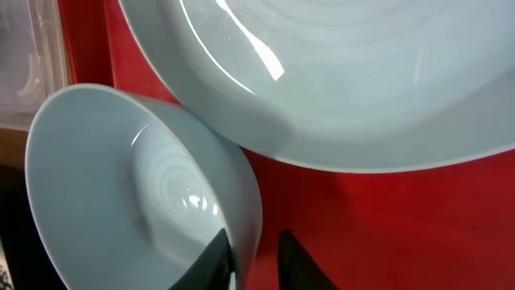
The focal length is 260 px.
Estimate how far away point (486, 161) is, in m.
0.087
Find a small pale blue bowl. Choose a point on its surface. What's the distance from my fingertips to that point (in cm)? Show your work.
Where the fingertips would meet: at (254, 240), depth ~ 9.5 cm
Small pale blue bowl: at (138, 185), depth ~ 15.2 cm
Forward = object depth - fingertip depth = 15.2 - 9.5 = 5.7 cm
Right of the fingertips ~ -6.8 cm
Down from the fingertips ~ -1.1 cm
Distance = sqrt(forward**2 + right**2 + down**2) = sqrt(5.7**2 + (-6.8)**2 + (-1.1)**2) = 8.9 cm
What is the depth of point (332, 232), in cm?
11.5
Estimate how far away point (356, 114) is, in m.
0.098
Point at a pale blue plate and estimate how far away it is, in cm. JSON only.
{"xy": [362, 73], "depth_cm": 9.5}
